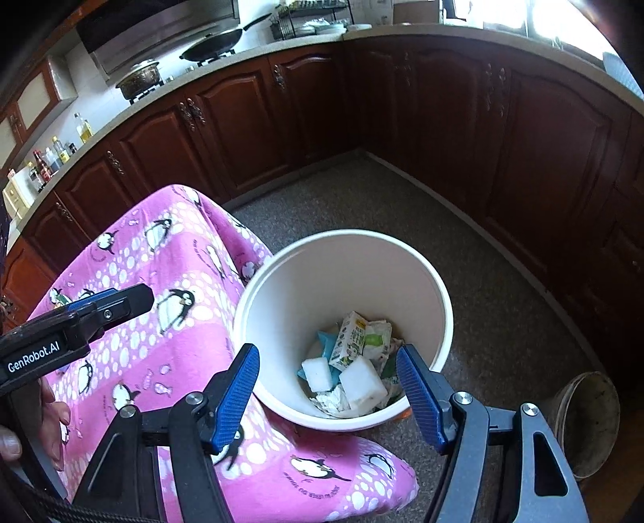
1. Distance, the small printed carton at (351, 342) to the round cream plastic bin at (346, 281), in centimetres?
11.9
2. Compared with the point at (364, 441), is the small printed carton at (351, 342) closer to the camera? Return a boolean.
false
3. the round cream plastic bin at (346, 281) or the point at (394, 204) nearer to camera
round cream plastic bin at (346, 281)
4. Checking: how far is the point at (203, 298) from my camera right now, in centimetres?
23.4
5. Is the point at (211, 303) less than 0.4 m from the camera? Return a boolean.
true
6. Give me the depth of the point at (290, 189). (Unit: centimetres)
130.7
